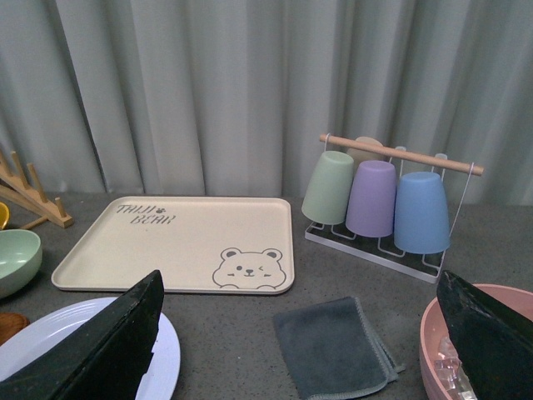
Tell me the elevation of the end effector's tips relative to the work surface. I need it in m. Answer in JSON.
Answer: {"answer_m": 0.292}
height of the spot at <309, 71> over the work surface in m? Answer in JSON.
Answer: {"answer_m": 0.267}
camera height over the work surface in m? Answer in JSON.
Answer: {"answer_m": 0.361}
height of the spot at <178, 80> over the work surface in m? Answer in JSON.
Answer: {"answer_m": 0.257}
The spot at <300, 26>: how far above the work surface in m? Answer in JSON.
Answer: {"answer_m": 0.345}
